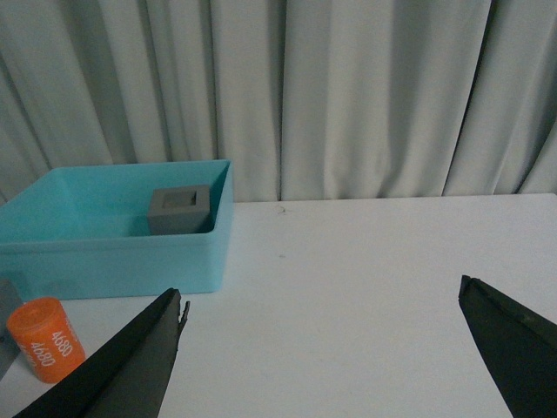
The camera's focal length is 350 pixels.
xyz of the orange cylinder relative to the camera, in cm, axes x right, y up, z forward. -22.9, -10.8, 32.8
